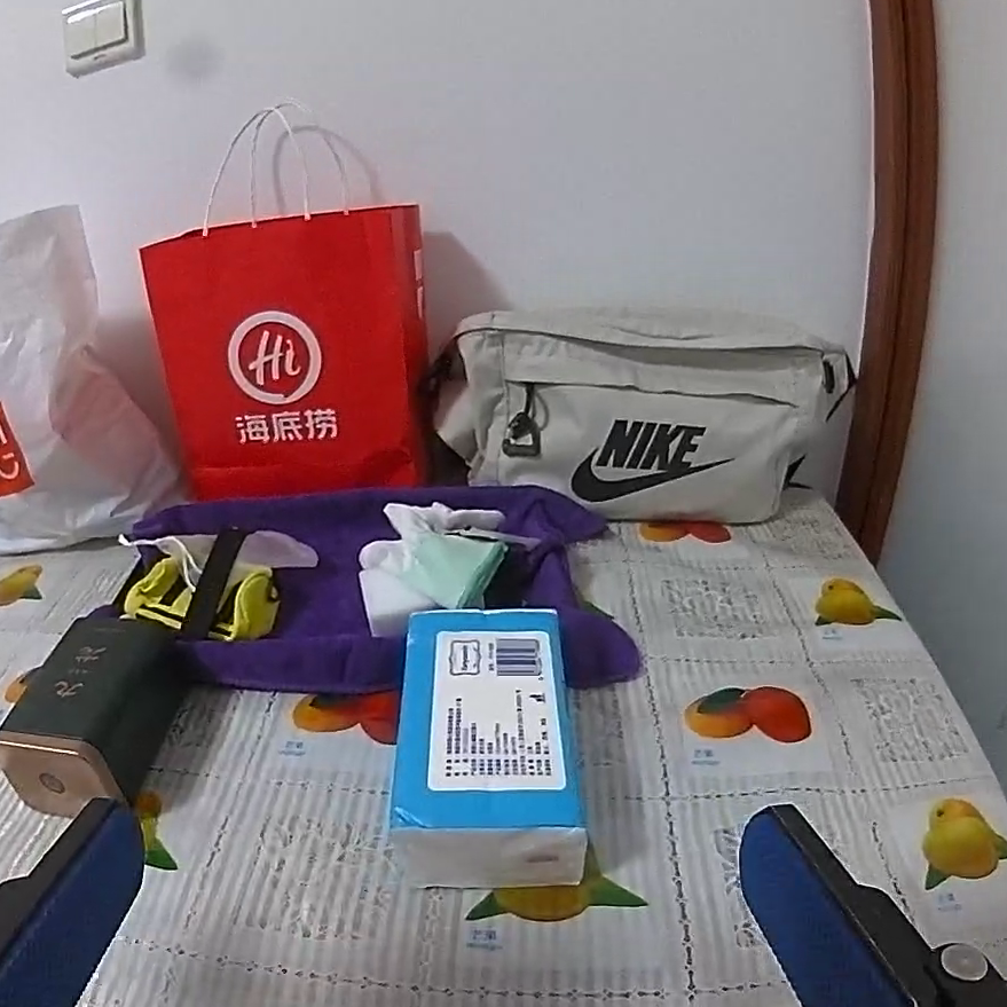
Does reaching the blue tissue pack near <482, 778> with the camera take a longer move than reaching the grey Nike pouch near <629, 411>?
no
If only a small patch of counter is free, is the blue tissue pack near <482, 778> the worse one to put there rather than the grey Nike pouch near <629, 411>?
no
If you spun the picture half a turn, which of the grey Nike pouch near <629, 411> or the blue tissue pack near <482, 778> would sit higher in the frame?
the blue tissue pack
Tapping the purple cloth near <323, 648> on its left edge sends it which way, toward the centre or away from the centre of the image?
toward the centre
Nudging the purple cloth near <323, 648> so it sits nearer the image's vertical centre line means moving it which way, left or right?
right
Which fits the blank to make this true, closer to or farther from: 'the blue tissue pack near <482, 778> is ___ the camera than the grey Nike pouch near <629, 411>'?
closer to
